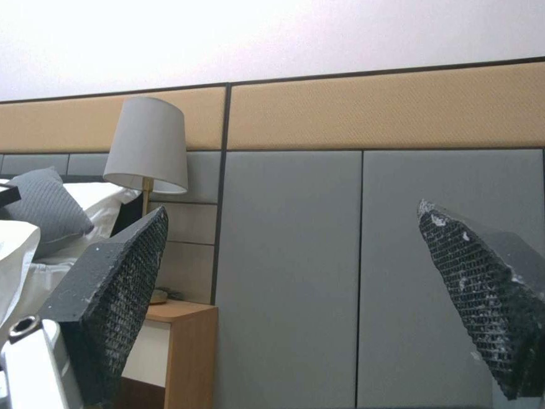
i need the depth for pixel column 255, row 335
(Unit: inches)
41.7 in

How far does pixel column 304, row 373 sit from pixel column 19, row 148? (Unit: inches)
65.8 in

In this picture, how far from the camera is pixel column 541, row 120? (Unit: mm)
924 mm

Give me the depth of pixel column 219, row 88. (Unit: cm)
124.1 cm

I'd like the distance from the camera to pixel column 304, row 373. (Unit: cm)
99.6 cm

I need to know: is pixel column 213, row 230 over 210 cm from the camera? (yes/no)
no

